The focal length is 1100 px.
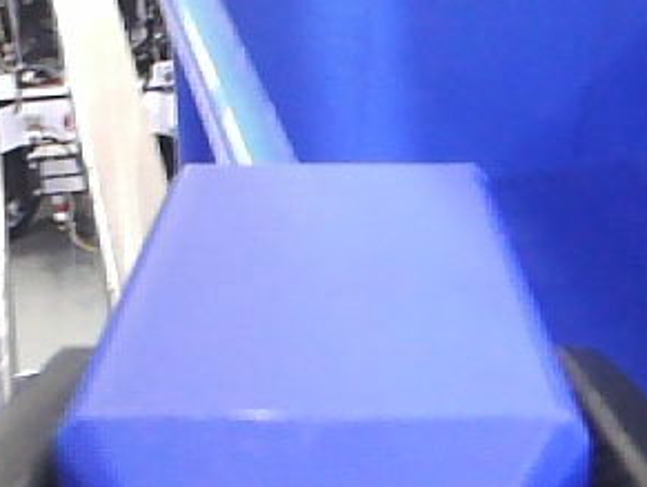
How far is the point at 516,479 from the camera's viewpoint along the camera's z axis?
85mm

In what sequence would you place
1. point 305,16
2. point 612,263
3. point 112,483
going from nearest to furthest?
1. point 112,483
2. point 305,16
3. point 612,263

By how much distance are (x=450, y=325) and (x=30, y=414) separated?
39 mm

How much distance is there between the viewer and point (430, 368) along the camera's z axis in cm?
9.6

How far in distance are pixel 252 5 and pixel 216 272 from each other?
39.7 cm

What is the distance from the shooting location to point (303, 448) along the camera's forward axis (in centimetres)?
8.5

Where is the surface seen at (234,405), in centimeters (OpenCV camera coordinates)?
(-0.7, 1.3, 9.0)

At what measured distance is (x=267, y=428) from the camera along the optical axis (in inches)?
3.41

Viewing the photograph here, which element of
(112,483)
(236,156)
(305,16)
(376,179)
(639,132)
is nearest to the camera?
(112,483)

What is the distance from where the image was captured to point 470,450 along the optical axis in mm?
86

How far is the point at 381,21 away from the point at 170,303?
0.431 m

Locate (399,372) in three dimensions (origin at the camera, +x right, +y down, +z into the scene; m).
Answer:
(0.006, 0.011, 0.095)

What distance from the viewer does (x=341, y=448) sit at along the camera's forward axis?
0.085m

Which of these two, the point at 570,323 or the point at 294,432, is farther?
the point at 570,323

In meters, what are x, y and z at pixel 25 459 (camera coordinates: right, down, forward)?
(-0.025, 0.018, 0.093)

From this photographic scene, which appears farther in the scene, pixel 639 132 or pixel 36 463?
pixel 639 132

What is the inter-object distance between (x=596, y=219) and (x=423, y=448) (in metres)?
0.519

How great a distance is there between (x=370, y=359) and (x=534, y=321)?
0.018m

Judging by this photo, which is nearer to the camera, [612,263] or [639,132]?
[612,263]

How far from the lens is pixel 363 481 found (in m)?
0.083

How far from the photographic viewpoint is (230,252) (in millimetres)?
124

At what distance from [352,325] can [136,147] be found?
19.68 inches

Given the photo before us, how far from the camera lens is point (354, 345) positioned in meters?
0.101
